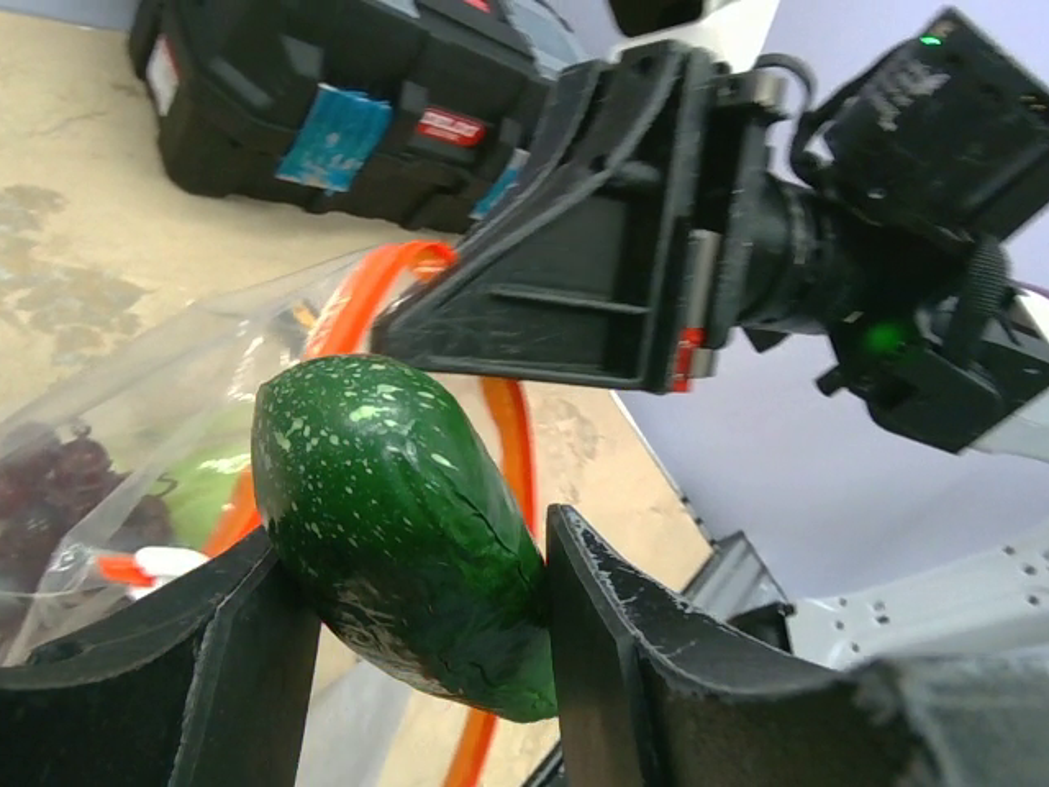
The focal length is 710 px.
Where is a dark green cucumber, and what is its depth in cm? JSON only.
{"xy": [400, 507], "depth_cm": 10.0}
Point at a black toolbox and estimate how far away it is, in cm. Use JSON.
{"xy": [310, 99], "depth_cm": 50.7}
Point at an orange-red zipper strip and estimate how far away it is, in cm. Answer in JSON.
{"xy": [351, 299], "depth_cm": 18.1}
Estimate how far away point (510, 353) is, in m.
0.205
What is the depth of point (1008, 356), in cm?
27.0
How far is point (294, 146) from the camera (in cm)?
53.6
